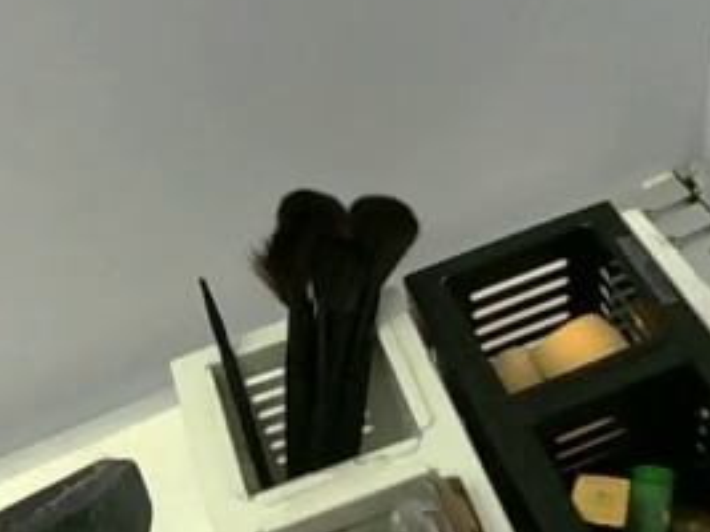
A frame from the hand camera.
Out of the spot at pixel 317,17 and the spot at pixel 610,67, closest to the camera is the spot at pixel 317,17.
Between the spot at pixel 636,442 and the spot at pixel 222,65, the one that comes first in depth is the spot at pixel 636,442.
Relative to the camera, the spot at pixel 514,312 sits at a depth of twenty inches.
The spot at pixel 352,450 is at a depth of eighteen inches.
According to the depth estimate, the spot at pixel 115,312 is twenty-four inches from the camera.
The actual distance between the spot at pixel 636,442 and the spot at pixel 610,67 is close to eleven inches.
